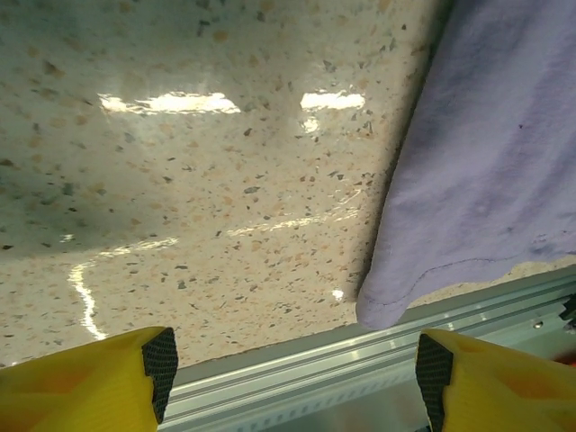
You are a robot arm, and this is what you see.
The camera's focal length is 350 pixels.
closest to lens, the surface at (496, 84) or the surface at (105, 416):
surface at (105, 416)
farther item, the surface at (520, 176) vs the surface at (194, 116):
surface at (520, 176)
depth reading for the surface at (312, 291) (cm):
15.9
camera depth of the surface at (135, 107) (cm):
7.7
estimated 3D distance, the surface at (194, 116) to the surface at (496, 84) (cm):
8.6
